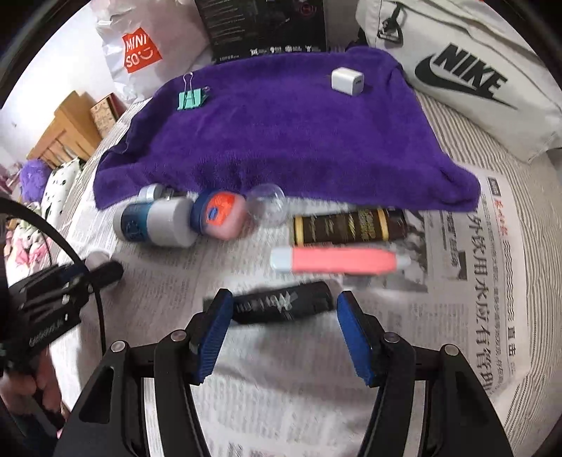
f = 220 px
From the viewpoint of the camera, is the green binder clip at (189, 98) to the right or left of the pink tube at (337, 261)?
left
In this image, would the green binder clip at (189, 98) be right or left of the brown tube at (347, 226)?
left
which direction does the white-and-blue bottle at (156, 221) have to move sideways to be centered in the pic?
right
